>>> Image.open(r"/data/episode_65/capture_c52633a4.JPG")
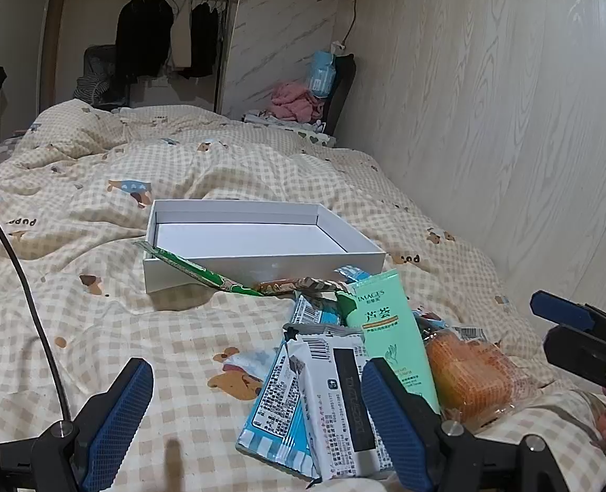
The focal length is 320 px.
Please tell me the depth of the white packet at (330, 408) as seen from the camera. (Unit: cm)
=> 14.3 cm
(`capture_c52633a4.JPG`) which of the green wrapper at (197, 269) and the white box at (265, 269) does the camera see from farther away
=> the white box
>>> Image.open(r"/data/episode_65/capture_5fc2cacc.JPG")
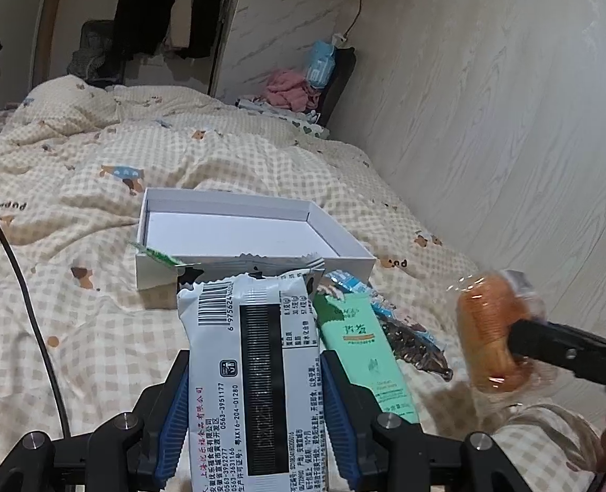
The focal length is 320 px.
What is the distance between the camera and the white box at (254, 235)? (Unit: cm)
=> 44.2 cm
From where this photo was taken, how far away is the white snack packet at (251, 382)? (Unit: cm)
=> 9.5 cm
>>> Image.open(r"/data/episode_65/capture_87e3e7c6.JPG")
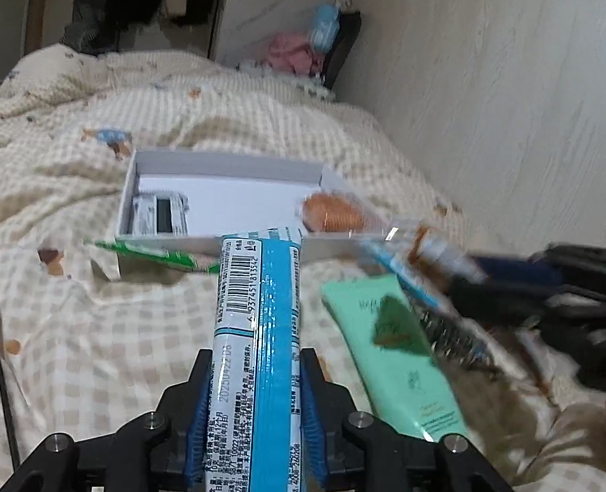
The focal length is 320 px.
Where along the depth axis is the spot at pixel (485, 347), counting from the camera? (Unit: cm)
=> 19.2 cm
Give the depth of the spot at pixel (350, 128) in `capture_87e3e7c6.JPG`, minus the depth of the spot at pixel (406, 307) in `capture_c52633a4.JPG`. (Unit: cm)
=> 69.9 cm
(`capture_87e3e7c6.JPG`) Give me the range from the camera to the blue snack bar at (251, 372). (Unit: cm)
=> 9.6 cm
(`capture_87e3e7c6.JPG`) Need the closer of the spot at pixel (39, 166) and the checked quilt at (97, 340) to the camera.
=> the checked quilt at (97, 340)
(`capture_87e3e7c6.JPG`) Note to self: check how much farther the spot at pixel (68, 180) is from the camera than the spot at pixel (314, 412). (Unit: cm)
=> 18.4 cm
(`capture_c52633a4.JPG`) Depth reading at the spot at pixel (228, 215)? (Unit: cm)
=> 47.1 cm
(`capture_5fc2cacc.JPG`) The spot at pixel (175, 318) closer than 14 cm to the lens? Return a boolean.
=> false
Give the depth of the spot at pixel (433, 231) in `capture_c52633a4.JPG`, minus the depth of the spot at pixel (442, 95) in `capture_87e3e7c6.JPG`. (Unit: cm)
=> -20.9 cm
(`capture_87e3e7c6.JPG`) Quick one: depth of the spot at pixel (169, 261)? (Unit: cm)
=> 19.6 cm
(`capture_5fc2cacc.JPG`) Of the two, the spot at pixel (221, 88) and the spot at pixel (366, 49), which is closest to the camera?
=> the spot at pixel (366, 49)
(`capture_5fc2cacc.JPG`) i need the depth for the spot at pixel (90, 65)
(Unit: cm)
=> 163.0 cm
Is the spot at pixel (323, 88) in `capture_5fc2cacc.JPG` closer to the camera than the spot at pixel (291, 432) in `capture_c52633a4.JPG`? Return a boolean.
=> false
